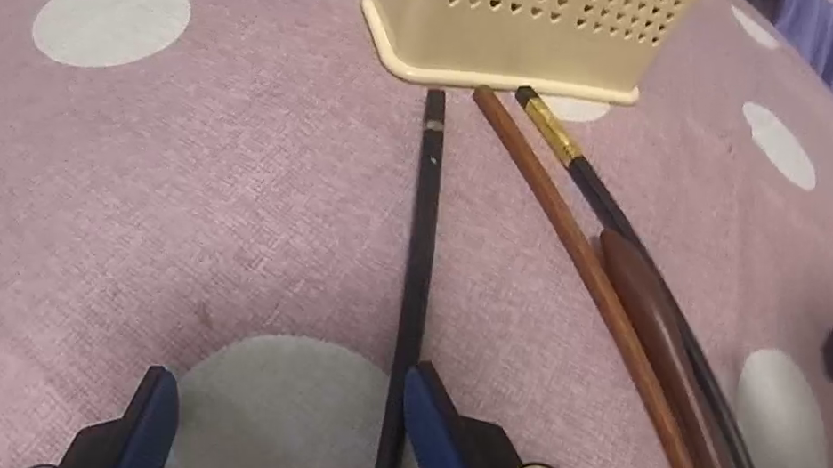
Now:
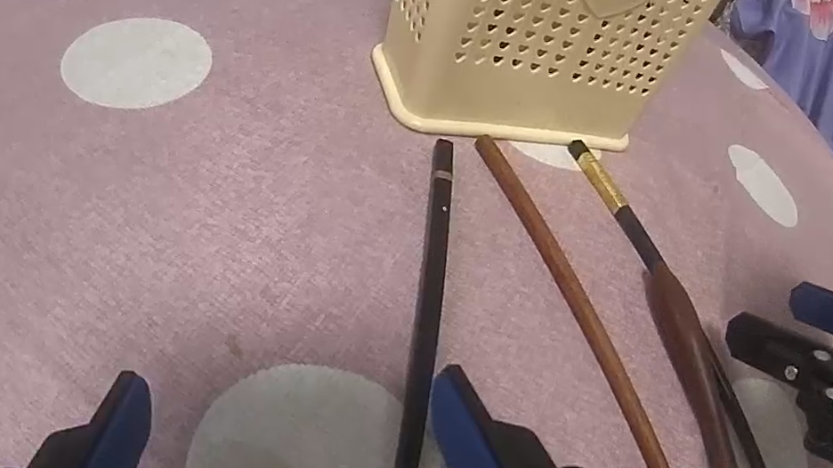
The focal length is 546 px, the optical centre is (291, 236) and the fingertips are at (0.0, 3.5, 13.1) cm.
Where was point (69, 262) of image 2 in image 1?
[31, 229]
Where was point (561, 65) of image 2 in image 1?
[563, 10]
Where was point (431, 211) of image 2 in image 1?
[421, 165]
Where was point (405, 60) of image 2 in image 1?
[394, 6]
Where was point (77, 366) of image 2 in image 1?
[37, 340]
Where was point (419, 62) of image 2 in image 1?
[409, 7]
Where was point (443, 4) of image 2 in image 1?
out of view
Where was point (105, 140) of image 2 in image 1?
[71, 100]
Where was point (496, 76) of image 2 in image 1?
[493, 21]
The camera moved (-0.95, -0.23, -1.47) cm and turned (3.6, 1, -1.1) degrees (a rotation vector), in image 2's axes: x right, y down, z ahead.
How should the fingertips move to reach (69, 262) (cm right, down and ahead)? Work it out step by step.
In image 1: (31, 229)
Lens distortion: too large to triangulate
Depth by eye ~ 16.1 cm
Right of the camera ~ -6.9 cm
Down from the camera ~ 0.8 cm
From the fingertips = (right, down, depth) - fingertips = (-6.9, 0.8, 16.1) - (0.0, 3.5, 13.1) = (-6.9, -2.7, 3.0) cm
Between the fingers? no
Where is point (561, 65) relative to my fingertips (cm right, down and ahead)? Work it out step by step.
In image 1: (563, 10)
Lens distortion: too large to triangulate
Depth by eye ~ 19.6 cm
Right of the camera ~ 11.0 cm
Down from the camera ~ -7.0 cm
From the fingertips = (right, down, depth) - fingertips = (11.0, -7.0, 19.6) - (0.0, 3.5, 13.1) = (11.0, -10.5, 6.5) cm
Between the fingers? no
